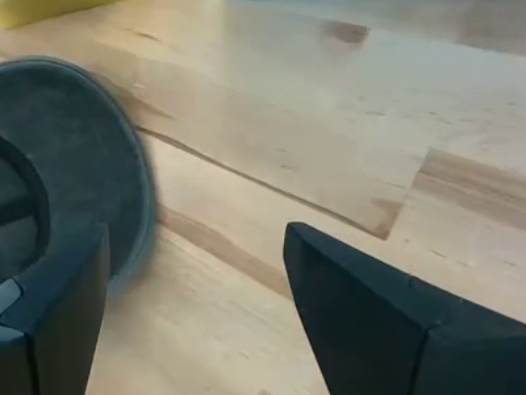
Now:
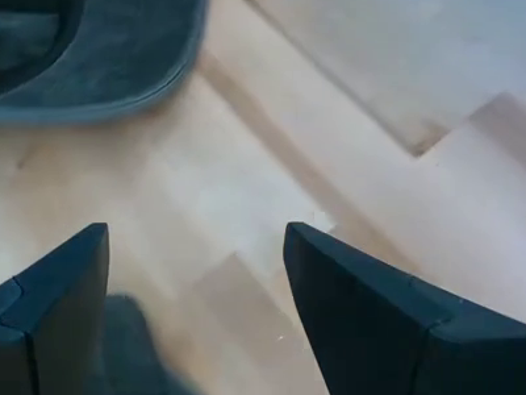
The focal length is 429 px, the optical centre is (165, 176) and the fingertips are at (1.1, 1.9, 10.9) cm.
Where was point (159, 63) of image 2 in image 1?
[127, 232]
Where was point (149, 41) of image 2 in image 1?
[112, 214]
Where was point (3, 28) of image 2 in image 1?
out of view
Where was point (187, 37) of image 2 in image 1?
[142, 199]
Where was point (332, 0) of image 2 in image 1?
[248, 122]
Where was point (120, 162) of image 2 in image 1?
[129, 335]
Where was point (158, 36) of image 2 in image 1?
[117, 207]
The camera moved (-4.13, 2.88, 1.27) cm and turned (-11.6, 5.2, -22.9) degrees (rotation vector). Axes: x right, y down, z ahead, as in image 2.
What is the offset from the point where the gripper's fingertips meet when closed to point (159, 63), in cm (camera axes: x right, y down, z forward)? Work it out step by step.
In image 1: (127, 232)
Lens distortion: small
With the camera's turn undone = (127, 232) rotated by (11.6, -5.2, 22.9) degrees = (87, 120)
Shift in x = 87 - 159 = -72 px
Pixels from centre = 87 - 165 = -78 px
Depth = (focal length × move right - pixels from centre × move ahead) / shift = (429 × (-4.13) - (-78) × 1.27) / (-72) = (-1771.77 - (-99.06)) / (-72) = -1672.71 / (-72) = 23.2 cm
Right of the camera = (x - centre x) × depth / focal length = (159 - 165) × 23.2 / 429 = -0.3 cm
Down from the camera = (y - centre y) × depth / focal length = (63 - 176) × 23.2 / 429 = -6.1 cm
From the fingertips = (right, down, depth) - fingertips = (-0.3, -6.1, 23.2) - (1.1, 1.9, 10.9) = (-1.4, -8.0, 12.3) cm
Would the fingertips close on that exact spot? no
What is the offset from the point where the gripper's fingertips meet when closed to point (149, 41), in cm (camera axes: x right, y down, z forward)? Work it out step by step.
In image 1: (112, 214)
Lens distortion: small
With the camera's turn undone = (112, 214) rotated by (11.6, -5.2, 22.9) degrees = (79, 97)
Shift in x = 79 - 149 = -70 px
Pixels from centre = 79 - 165 = -86 px
Depth = (focal length × move right - pixels from centre × move ahead) / shift = (429 × (-4.13) - (-86) × 1.27) / (-70) = (-1771.77 - (-109.22)) / (-70) = -1662.55 / (-70) = 23.8 cm
Right of the camera = (x - centre x) × depth / focal length = (149 - 165) × 23.8 / 429 = -0.9 cm
Down from the camera = (y - centre y) × depth / focal length = (41 - 176) × 23.8 / 429 = -7.5 cm
From the fingertips = (right, down, depth) - fingertips = (-0.9, -7.5, 23.8) - (1.1, 1.9, 10.9) = (-2.0, -9.4, 12.9) cm
Would the fingertips close on that exact spot? no
